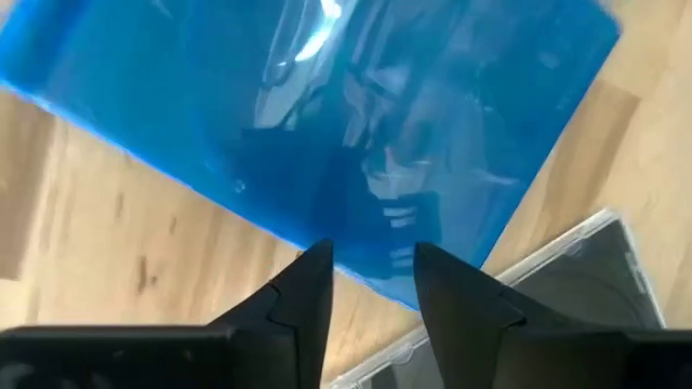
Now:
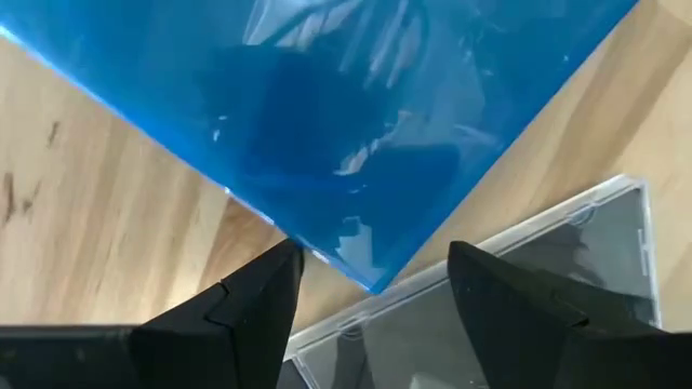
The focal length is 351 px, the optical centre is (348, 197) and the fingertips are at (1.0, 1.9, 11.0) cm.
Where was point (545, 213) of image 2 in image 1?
[545, 247]
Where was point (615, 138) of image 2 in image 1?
[591, 182]
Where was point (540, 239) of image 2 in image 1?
[543, 269]
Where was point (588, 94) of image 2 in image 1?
[562, 155]
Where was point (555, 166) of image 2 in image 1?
[546, 211]
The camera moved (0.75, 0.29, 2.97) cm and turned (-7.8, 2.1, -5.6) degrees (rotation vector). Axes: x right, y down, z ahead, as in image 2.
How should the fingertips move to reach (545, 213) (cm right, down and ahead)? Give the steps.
Match in image 1: (545, 247)
Lens distortion: small
Corrected for the turn = (545, 247) rotated by (7.8, -2.1, 5.6) degrees = (523, 216)
Disparity in x = 523 - 545 = -22 px
Pixels from centre = 523 - 348 = 175 px
Depth = (focal length * move right - pixels from centre * move ahead) / disparity = (351 * 0.75 - 175 * 2.97) / (-22) = (263.25 - 519.75) / (-22) = -256.5 / (-22) = 11.7 cm
Right of the camera = (x - centre x) * depth / focal length = (545 - 348) * 11.7 / 351 = 6.6 cm
Down from the camera = (y - centre y) * depth / focal length = (213 - 197) * 11.7 / 351 = 0.5 cm
Offset = (right, down, depth) - fingertips = (6.6, 0.5, 11.7) - (1.0, 1.9, 11.0) = (5.6, -1.4, 0.7) cm
Between the fingers? no
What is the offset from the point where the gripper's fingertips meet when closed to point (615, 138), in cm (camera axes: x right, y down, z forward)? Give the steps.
Match in image 1: (591, 182)
Lens distortion: small
Corrected for the turn = (591, 182) rotated by (7.8, -2.1, 5.6) degrees = (577, 158)
Disparity in x = 577 - 615 = -38 px
Pixels from centre = 577 - 348 = 229 px
Depth = (focal length * move right - pixels from centre * move ahead) / disparity = (351 * 0.75 - 229 * 2.97) / (-38) = (263.25 - 680.13) / (-38) = -416.88 / (-38) = 11.0 cm
Right of the camera = (x - centre x) * depth / focal length = (615 - 348) * 11.0 / 351 = 8.4 cm
Down from the camera = (y - centre y) * depth / focal length = (138 - 197) * 11.0 / 351 = -1.8 cm
Offset = (right, down, depth) - fingertips = (8.4, -1.8, 11.0) - (1.0, 1.9, 11.0) = (7.4, -3.7, 0.0) cm
Between the fingers? no
